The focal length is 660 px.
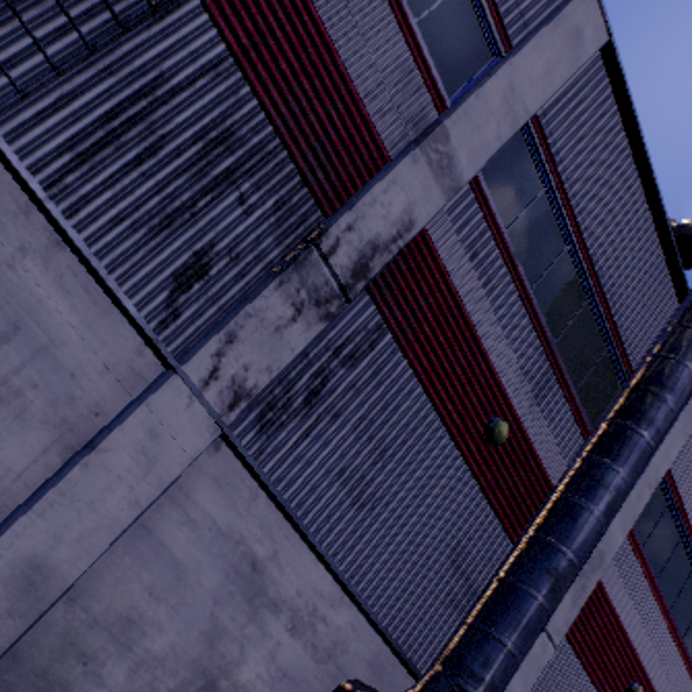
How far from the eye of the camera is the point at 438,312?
10.5m

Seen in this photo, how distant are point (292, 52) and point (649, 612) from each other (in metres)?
13.5

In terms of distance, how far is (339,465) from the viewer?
9.18 metres

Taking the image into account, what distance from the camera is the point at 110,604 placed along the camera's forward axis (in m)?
6.99

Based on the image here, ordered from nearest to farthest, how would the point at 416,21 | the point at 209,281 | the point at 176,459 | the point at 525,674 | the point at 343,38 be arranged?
the point at 176,459
the point at 209,281
the point at 343,38
the point at 416,21
the point at 525,674

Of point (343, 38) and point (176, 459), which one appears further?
point (343, 38)

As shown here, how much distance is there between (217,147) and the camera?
8199mm

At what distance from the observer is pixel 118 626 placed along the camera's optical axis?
7.04 m

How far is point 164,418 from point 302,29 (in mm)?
5171

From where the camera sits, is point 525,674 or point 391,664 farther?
point 525,674

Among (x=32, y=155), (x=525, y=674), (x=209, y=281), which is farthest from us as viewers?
(x=525, y=674)

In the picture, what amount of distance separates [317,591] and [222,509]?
6.62ft

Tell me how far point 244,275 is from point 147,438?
2389 millimetres

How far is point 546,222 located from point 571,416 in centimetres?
352

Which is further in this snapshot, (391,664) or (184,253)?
(391,664)

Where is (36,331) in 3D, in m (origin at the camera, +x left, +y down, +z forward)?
(3.21, -0.12, 6.73)

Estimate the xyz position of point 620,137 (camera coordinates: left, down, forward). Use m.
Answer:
(-5.04, -3.70, 13.64)

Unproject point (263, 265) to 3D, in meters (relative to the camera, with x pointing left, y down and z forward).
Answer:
(1.06, -0.94, 8.52)

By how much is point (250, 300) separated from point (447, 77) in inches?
199

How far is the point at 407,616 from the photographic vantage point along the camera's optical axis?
9.93 meters

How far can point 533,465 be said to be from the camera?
11972 mm

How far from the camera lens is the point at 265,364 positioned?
27.0 feet

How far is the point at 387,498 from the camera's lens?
9726 mm
